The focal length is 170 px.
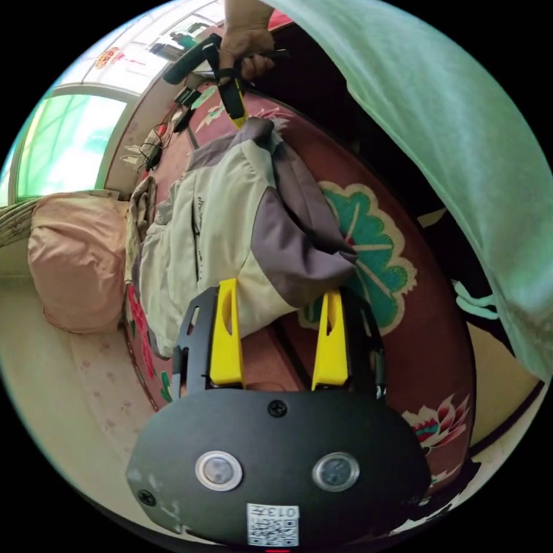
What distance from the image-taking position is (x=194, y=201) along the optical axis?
0.281 metres

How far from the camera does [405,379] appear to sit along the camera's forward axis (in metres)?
0.165

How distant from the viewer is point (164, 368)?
23.20 inches

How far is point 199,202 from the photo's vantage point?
0.276 metres

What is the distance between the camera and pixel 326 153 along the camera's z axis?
22.5 centimetres

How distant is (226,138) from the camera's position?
0.271 meters

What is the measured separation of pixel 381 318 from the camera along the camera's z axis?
19.1cm
